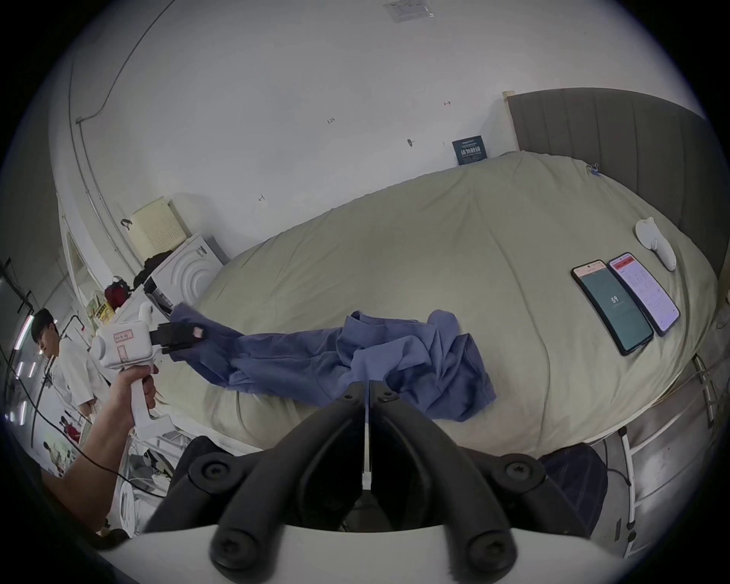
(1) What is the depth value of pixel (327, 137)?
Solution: 97.7 centimeters
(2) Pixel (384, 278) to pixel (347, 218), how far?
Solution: 54.4 centimeters
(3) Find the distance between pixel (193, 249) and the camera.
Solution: 123.3 centimeters
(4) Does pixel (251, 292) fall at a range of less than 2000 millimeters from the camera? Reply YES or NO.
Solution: YES
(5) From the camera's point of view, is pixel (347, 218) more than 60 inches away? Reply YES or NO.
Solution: NO
